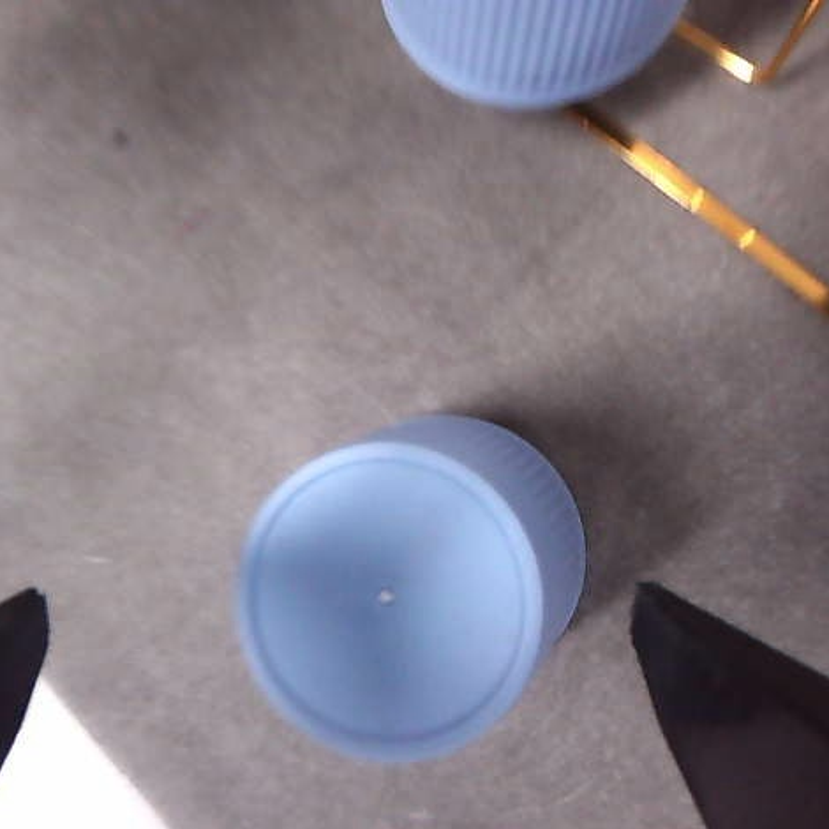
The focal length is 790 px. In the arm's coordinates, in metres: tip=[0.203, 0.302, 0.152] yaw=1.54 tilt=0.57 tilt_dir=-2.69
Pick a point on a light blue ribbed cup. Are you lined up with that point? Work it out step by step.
Light blue ribbed cup: pixel (417, 560)
Going straight down, the gripper lands at: (375, 600)
Gap right in the image: about 0.008 m
Gap up in the image: about 0.007 m
Image right, in the arm's axes = (cos(yaw), sin(yaw)) = (cos(1.54), sin(1.54)) = (0.031, 1.000)
Image up, in the arm's axes = (-sin(yaw), cos(yaw)) = (-1.000, 0.031)
Move = gap right * image right + gap up * image up = 0.008 * (0.031, 1.000) + 0.007 * (-1.000, 0.031) = (-0.007, 0.008) m
Target = tip + move = (0.203, 0.302) + (-0.007, 0.008) = (0.196, 0.310) m
Length of the move = sqrt((-0.007)^2 + 0.008^2) = 0.011 m
Lined up (within 0.02 m)? 0.011 < 0.02, so yes
